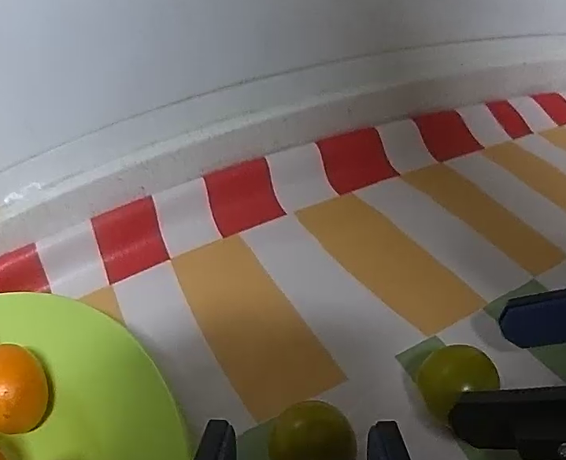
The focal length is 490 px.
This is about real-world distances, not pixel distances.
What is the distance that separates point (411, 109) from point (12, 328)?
0.872ft

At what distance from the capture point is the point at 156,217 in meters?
0.24

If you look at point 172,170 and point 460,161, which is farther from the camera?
point 460,161

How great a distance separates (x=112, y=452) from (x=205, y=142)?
166mm

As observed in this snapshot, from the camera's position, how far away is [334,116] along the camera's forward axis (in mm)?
284

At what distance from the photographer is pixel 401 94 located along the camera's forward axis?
30.0 cm

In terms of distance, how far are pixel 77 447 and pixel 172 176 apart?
0.488ft

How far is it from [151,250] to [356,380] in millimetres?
127

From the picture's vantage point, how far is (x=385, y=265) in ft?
0.72

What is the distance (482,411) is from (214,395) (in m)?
0.10

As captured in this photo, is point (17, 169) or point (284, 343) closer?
point (284, 343)

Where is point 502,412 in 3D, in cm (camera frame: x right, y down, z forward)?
(5.8, 4.6, 11.0)

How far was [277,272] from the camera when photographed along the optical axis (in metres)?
0.22

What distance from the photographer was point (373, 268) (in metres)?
0.22

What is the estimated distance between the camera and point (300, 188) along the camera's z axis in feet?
0.89

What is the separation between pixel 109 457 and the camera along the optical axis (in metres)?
0.14

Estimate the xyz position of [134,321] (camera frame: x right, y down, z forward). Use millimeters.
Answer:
(-66, 39, 205)

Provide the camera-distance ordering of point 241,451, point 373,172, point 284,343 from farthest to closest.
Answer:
1. point 373,172
2. point 284,343
3. point 241,451

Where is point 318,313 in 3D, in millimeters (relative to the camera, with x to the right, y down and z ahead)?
(15, 35, 198)

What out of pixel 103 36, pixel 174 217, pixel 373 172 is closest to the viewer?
pixel 103 36

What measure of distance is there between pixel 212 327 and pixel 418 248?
0.343 ft

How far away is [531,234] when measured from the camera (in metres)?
0.23

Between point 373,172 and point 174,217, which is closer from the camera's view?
point 174,217
